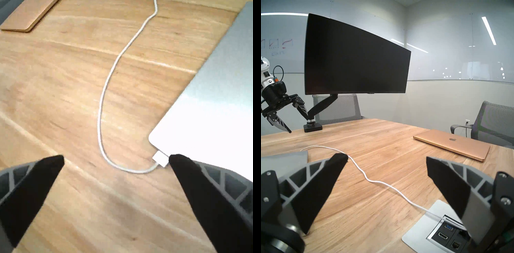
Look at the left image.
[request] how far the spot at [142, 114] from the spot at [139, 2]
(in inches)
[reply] 10.5 in
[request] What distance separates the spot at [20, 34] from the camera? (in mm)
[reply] Around 420 mm.
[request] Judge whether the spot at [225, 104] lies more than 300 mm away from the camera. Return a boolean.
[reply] False
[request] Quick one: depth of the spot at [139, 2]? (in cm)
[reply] Roughly 32.8 cm.
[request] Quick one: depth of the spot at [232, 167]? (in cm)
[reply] 17.5 cm.
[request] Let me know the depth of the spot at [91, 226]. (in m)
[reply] 0.203 m from the camera.
